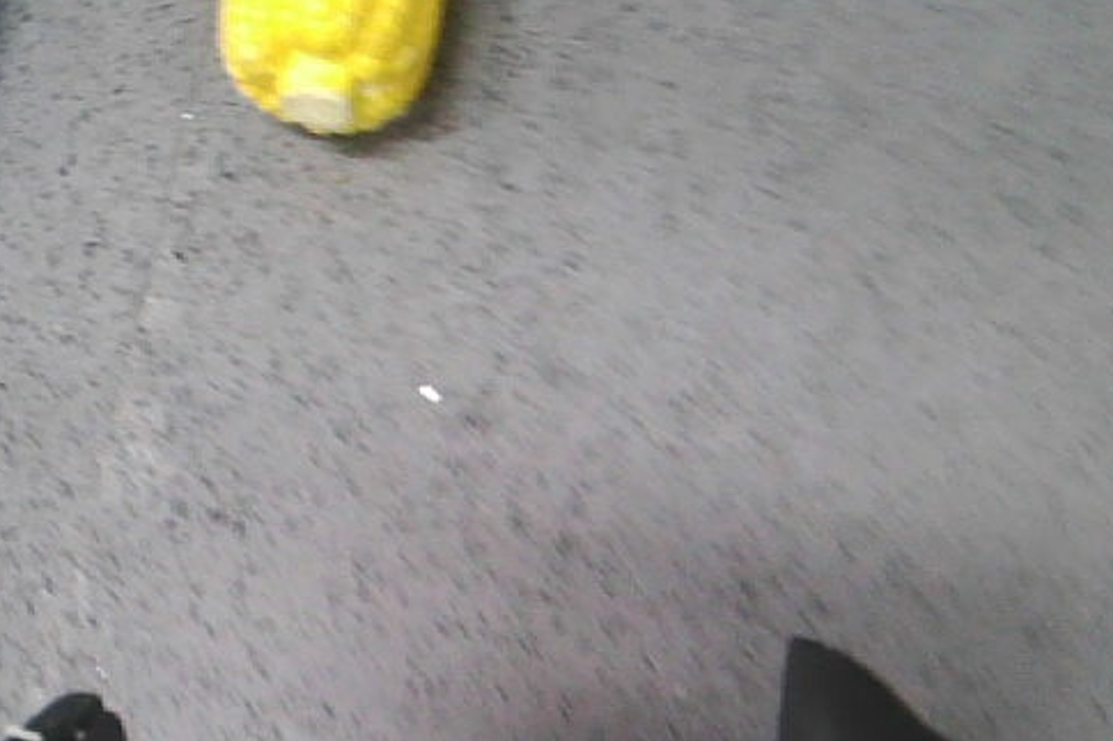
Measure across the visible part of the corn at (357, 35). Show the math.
Physical size: about 5.0 cm
Endpoints: (221, 35), (437, 35)
Size in pixels = 437 - 221 = 216 px
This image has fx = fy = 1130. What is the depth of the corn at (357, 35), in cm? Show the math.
Depth = focal length * physical size / size in pixels = 1130 * 5.0 / 216 = 26.2 cm
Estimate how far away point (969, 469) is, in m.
0.26
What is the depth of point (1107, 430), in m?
0.26
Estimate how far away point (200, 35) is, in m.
0.30
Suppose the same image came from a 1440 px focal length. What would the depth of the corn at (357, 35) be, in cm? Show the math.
Depth = focal length * physical size / size in pixels = 1440 * 5.0 / 216 = 33.3 cm
